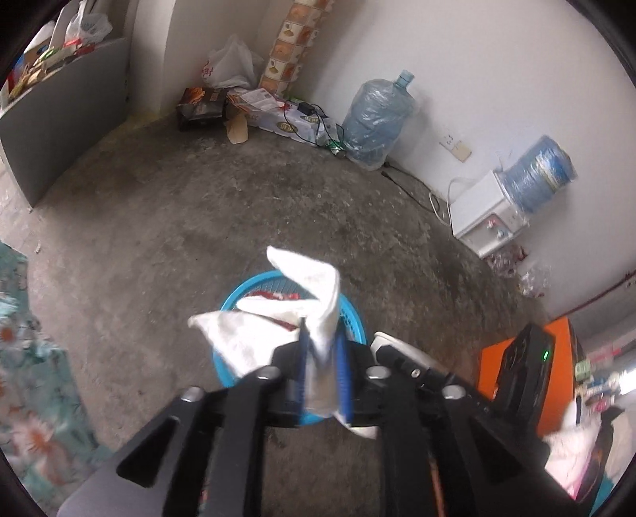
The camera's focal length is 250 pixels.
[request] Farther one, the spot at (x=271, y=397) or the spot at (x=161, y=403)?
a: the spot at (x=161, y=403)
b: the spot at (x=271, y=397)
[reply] a
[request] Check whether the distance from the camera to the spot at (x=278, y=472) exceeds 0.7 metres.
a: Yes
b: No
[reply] b
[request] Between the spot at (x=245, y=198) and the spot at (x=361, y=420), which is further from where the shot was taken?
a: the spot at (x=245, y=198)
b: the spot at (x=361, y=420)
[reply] a
